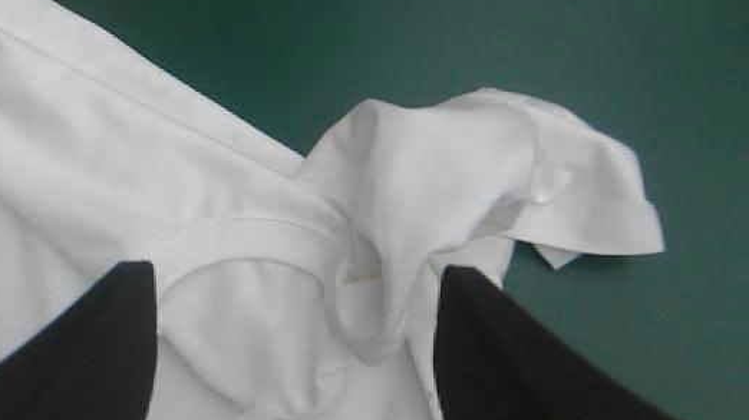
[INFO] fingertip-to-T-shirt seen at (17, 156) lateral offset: 5.9 inches left.
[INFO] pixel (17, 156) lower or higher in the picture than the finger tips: Higher.
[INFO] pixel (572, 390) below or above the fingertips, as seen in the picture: Below.
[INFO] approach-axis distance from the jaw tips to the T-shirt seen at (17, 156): 10.0 inches.
